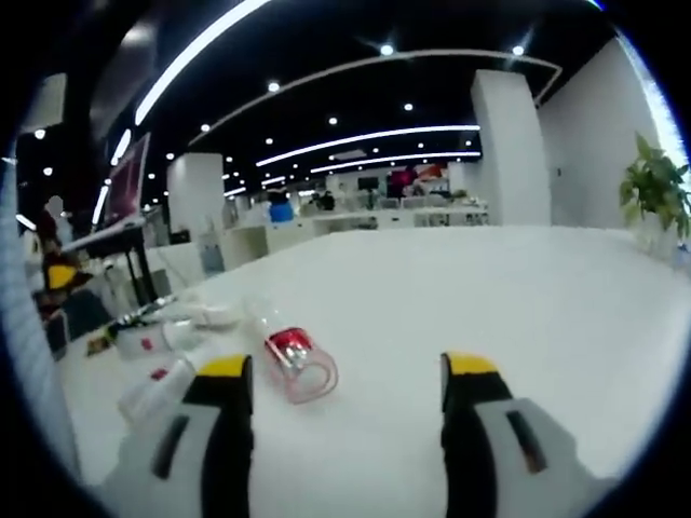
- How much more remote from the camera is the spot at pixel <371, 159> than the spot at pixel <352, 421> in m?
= 4.85
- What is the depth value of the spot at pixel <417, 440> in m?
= 0.07
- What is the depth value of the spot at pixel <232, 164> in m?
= 4.72
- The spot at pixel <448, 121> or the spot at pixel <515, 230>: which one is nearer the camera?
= spot at pixel <515, 230>
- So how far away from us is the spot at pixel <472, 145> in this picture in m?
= 4.14
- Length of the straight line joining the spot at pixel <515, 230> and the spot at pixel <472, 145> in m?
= 4.96
